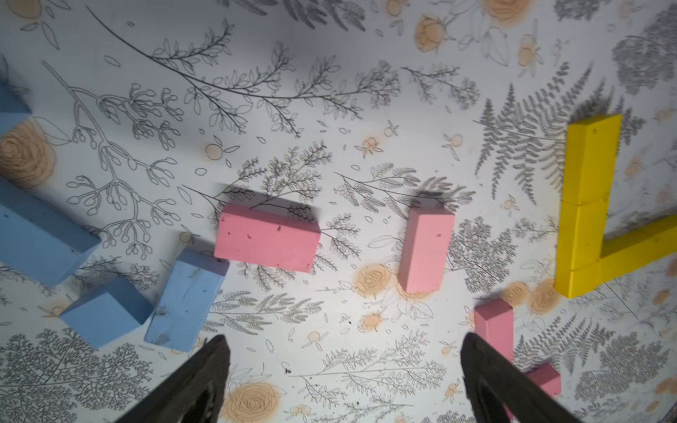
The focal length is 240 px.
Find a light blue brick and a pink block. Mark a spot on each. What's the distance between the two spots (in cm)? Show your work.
Light blue brick: at (107, 313), depth ≈ 14.1 cm
Pink block: at (262, 238), depth ≈ 14.6 cm
Gap in the image plane ≈ 9.9 cm
Depth gap = 14.6 - 14.1 = 0.5 cm
Distance = √(gap in the image plane² + depth gap²) = √(9.9² + 0.5²) = 9.9 cm
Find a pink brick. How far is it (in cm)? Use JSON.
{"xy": [492, 314], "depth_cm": 21.0}
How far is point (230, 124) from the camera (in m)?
0.137
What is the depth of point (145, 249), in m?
0.149
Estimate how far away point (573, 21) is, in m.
0.160
